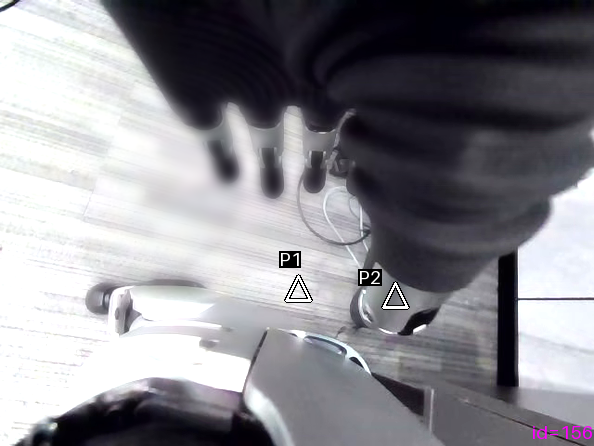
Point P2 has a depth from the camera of 99mm.
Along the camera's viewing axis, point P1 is 590mm out.
